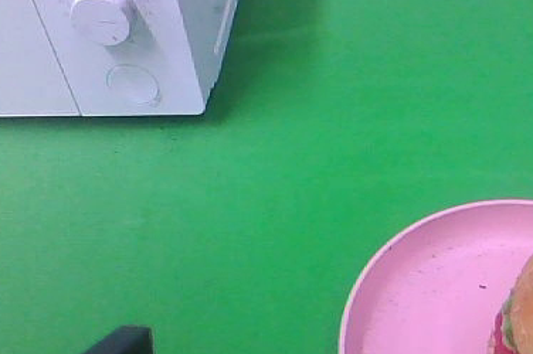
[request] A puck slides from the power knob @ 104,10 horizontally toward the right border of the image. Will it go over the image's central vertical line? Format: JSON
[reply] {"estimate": "yes"}
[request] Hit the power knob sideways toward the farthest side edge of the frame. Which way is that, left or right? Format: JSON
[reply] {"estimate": "right"}
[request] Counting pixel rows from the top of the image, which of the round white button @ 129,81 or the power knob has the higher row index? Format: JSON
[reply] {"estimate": "the round white button"}
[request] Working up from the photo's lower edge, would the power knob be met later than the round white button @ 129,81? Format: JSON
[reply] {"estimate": "yes"}
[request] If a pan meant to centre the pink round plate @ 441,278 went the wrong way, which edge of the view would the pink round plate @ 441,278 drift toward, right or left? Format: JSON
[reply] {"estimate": "right"}
